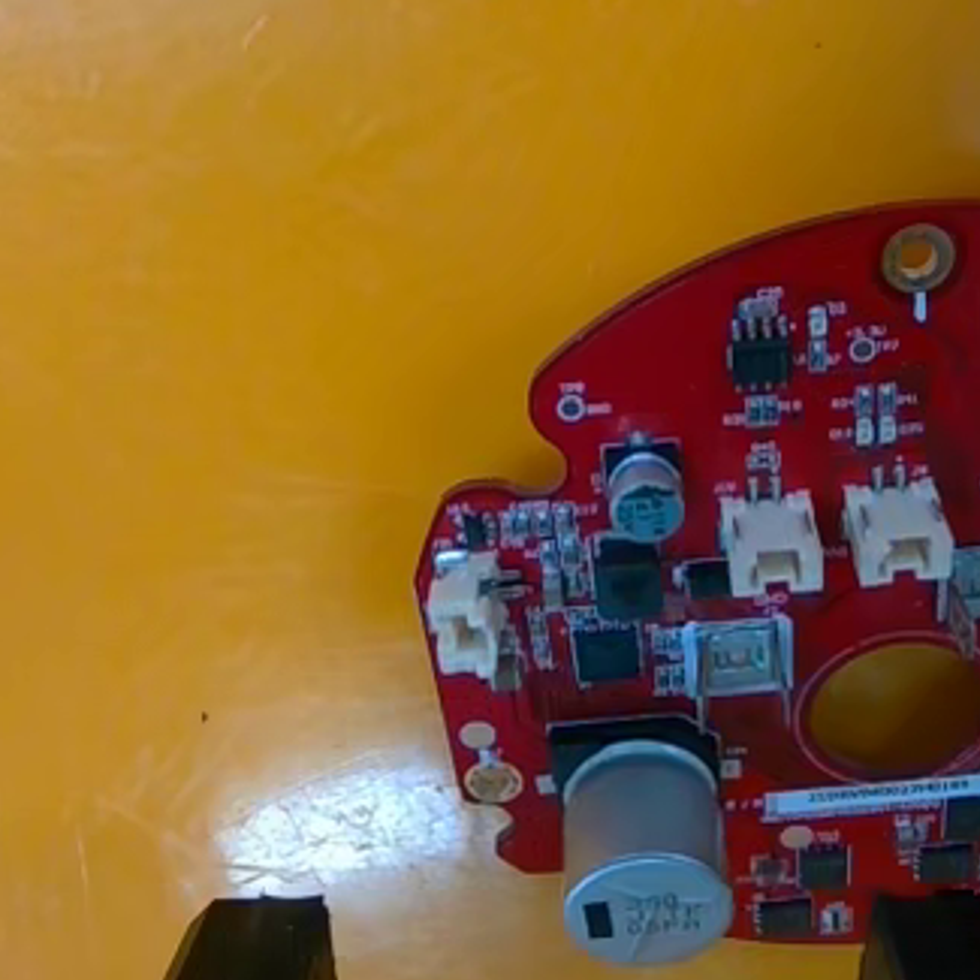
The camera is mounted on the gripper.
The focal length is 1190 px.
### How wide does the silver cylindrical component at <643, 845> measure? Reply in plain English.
The estimated width of the silver cylindrical component at <643, 845> is 1.5 cm.

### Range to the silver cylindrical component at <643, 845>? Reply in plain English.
As far as I can tell, the silver cylindrical component at <643, 845> is 10.7 cm from the camera.

